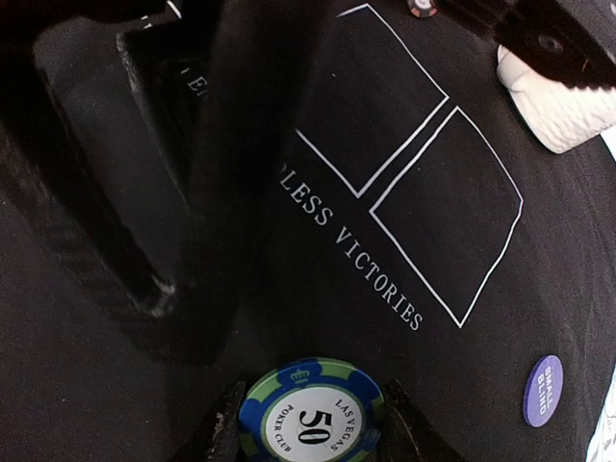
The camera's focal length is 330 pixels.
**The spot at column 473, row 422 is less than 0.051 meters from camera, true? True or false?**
False.

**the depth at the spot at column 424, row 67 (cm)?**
15.8 centimeters, roughly.

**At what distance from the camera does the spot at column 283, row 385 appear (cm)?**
Roughly 7.7 centimeters.

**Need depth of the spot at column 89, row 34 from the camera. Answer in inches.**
That's 3.6 inches.

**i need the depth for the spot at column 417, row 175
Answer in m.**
The camera is 0.138 meters from the spot at column 417, row 175.

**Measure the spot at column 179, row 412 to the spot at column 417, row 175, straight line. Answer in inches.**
My estimate is 5.1 inches.

